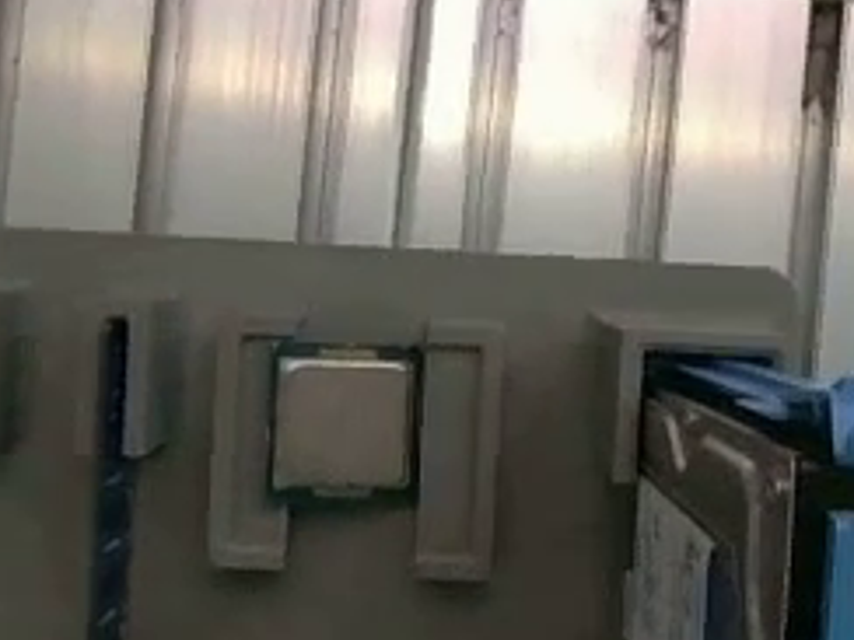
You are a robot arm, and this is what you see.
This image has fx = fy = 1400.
**Question:** If the camera's far clipping plane were pulled steadily inward, which of the small square silver chip at pixel <341, 421> or the disk would get clipped first?
(a) the small square silver chip (b) the disk
**Answer:** a

**Question:** If this camera image were flipped horizontally twice, which side of the disk would the small square silver chip at pixel <341, 421> be on: left or right?
(a) right (b) left
**Answer:** b

**Question:** If a divider is placed between the disk and the small square silver chip at pixel <341, 421>, on which side of it in the image does the disk end up, left or right?
(a) right (b) left
**Answer:** a

**Question:** If a banner gradually covered the image from the top down, which of the disk or the small square silver chip at pixel <341, 421> would be hidden first?
(a) the disk (b) the small square silver chip
**Answer:** b

